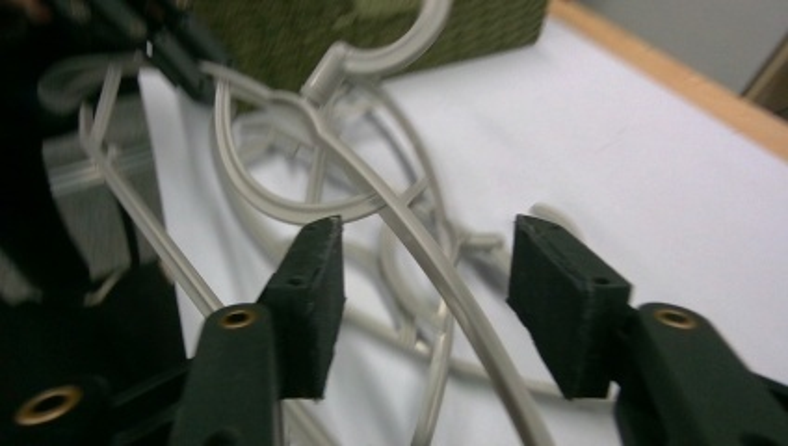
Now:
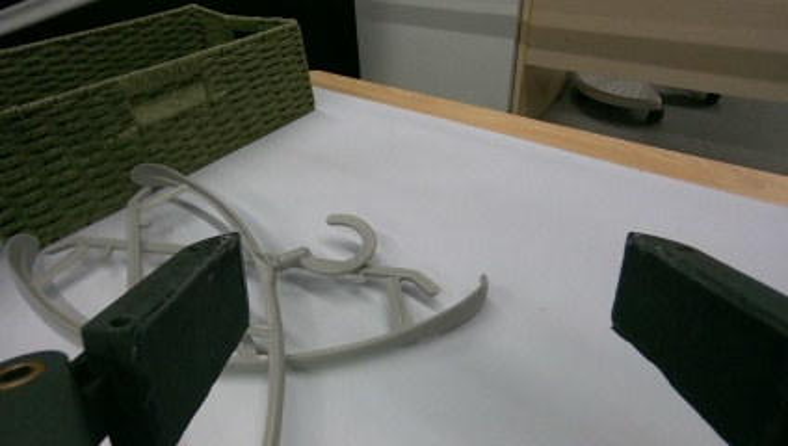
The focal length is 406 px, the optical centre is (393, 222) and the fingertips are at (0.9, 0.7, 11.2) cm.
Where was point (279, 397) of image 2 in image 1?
[438, 399]
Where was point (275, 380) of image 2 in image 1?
[435, 382]
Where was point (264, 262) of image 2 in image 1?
[449, 234]
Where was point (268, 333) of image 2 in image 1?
[438, 323]
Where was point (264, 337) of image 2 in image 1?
[433, 326]
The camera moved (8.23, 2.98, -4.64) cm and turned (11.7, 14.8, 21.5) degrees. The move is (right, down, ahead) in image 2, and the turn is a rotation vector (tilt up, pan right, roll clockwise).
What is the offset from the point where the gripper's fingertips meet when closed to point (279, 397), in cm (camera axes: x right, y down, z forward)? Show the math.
In image 1: (438, 399)
Lens distortion: small
With the camera's turn undone = (438, 399) rotated by (-11.7, -14.8, -21.5) degrees = (419, 490)
Disparity in x = 419 - 279 = 140 px
Pixels from centre = 419 - 393 = 26 px
Depth = (focal length × move right - pixels from centre × move ahead) / disparity = (406 × 8.23 - 26 × (-4.64)) / 140 = (3341.38 - (-120.64)) / 140 = 3462.02 / 140 = 24.7 cm
Right of the camera = (x - centre x) × depth / focal length = (279 - 393) × 24.7 / 406 = -6.9 cm
Down from the camera = (y - centre y) × depth / focal length = (397 - 222) × 24.7 / 406 = 10.6 cm
Offset = (right, down, depth) - fingertips = (-6.9, 10.6, 24.7) - (0.9, 0.7, 11.2) = (-7.8, 9.9, 13.5) cm
If I closed now, would that point be between the fingertips? no
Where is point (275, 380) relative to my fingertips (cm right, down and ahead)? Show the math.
In image 1: (435, 382)
Lens distortion: small
With the camera's turn undone = (435, 382) rotated by (-11.7, -14.8, -21.5) degrees = (408, 473)
Disparity in x = 408 - 275 = 133 px
Pixels from centre = 408 - 393 = 15 px
Depth = (focal length × move right - pixels from centre × move ahead) / disparity = (406 × 8.23 - 15 × (-4.64)) / 133 = (3341.38 - (-69.6)) / 133 = 3410.98 / 133 = 25.6 cm
Right of the camera = (x - centre x) × depth / focal length = (275 - 393) × 25.6 / 406 = -7.4 cm
Down from the camera = (y - centre y) × depth / focal length = (380 - 222) × 25.6 / 406 = 10.0 cm
Offset = (right, down, depth) - fingertips = (-7.4, 10.0, 25.6) - (0.9, 0.7, 11.2) = (-8.3, 9.3, 14.4) cm
If I closed now, would that point be between the fingertips? no
